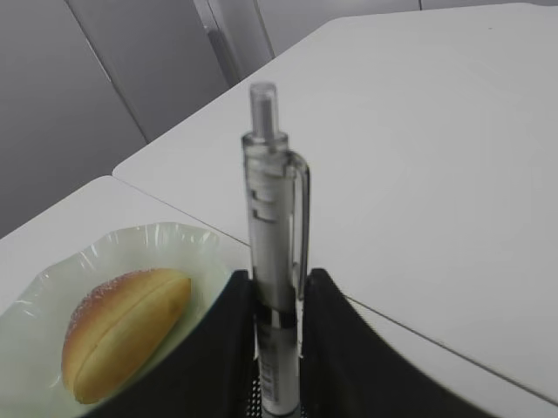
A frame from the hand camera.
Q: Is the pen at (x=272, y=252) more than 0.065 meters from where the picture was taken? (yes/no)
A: yes
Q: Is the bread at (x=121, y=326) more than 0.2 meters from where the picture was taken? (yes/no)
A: yes
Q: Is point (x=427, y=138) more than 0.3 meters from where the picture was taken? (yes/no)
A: yes
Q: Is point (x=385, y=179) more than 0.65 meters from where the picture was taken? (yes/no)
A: no
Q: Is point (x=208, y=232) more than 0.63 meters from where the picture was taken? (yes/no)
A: no
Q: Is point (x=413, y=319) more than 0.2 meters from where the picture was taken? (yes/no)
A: yes
